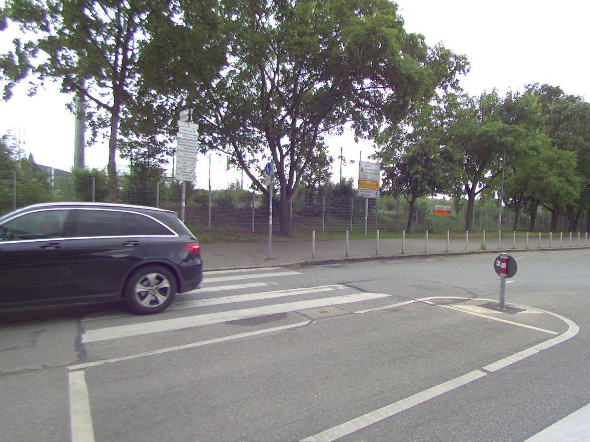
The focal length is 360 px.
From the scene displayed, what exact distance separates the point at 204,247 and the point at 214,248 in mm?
161

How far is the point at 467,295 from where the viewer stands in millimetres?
7256

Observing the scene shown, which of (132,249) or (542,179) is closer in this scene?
(132,249)

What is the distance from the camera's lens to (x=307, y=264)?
11.3m

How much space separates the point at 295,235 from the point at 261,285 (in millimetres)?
11282

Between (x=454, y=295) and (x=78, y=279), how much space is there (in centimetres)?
661

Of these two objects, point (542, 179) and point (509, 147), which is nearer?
point (509, 147)

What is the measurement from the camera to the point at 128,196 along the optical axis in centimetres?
1777

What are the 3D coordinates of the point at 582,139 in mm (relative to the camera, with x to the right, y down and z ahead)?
(29394, -8037, 36972)

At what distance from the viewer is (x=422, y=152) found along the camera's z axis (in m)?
25.0

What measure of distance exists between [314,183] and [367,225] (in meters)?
4.82

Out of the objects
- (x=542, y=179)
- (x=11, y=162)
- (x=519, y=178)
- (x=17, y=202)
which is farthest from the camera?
(x=519, y=178)

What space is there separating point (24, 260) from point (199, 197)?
16069mm

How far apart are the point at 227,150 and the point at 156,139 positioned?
3.61 meters

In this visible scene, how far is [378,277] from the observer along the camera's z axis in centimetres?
922

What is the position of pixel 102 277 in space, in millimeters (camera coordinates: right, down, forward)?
(-2723, 776, 5156)

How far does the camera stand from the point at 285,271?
974cm

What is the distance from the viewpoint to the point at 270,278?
8655 millimetres

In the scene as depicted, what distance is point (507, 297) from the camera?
723 cm

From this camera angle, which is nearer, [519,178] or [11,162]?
[11,162]

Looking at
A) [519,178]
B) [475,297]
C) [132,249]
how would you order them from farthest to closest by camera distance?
1. [519,178]
2. [475,297]
3. [132,249]

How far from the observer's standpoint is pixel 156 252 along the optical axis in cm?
557

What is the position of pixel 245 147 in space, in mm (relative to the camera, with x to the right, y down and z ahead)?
(-2867, -4143, 21241)
